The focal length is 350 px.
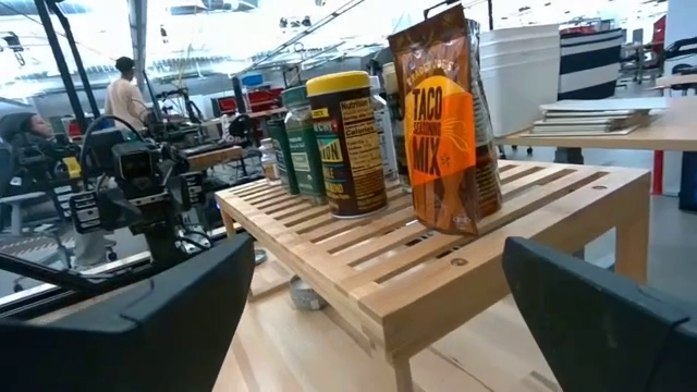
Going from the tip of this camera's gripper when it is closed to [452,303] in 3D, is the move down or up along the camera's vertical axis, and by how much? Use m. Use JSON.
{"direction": "down", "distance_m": 0.032}

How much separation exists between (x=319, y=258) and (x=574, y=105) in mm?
1159

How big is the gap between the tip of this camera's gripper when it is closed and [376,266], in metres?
0.089

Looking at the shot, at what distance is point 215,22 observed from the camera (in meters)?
4.372

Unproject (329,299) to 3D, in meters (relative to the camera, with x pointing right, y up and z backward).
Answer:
(-0.010, -0.059, -0.200)

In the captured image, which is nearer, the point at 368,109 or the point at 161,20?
the point at 368,109

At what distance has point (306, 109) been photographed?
32.0 centimetres

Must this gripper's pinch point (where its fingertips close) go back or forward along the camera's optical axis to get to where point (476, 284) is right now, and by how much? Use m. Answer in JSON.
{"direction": "forward", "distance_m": 0.064}

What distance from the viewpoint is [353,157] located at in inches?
10.45

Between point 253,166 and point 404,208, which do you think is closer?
point 404,208

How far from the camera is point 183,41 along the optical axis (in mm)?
4297

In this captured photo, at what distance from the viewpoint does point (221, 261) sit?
85mm

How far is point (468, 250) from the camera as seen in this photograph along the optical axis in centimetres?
19.2

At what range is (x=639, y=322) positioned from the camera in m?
0.064

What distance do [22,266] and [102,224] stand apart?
23.0 centimetres

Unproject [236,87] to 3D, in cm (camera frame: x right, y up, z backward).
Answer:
(-144.2, 140.6, -460.1)

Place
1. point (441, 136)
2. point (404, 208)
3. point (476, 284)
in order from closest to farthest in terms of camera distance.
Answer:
point (476, 284) → point (441, 136) → point (404, 208)

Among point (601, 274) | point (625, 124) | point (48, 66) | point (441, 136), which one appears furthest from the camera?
point (48, 66)

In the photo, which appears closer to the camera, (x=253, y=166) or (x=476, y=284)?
(x=476, y=284)

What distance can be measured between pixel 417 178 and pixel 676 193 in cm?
296.6

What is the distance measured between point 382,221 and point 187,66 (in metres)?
4.854

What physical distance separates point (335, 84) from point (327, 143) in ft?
0.142

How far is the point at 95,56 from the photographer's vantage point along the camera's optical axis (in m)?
3.979

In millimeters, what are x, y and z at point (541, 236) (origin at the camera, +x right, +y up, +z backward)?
(111, -23, -202)

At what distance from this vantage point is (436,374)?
0.333 meters

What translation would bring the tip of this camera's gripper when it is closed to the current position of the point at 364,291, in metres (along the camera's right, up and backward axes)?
(-0.003, -0.028, -0.063)

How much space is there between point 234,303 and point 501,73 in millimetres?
1183
